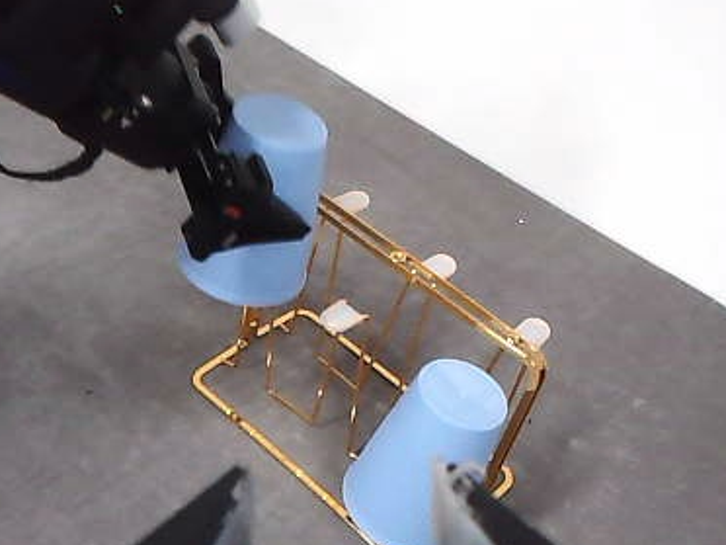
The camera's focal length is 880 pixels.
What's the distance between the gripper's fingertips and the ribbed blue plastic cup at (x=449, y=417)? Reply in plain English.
The ribbed blue plastic cup at (x=449, y=417) lies roughly 14.3 inches from the fingertips.
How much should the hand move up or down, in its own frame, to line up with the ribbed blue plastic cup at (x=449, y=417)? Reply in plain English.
The TCP, moving up or down in the gripper frame to center on the ribbed blue plastic cup at (x=449, y=417), needs to go 6.2 inches down.
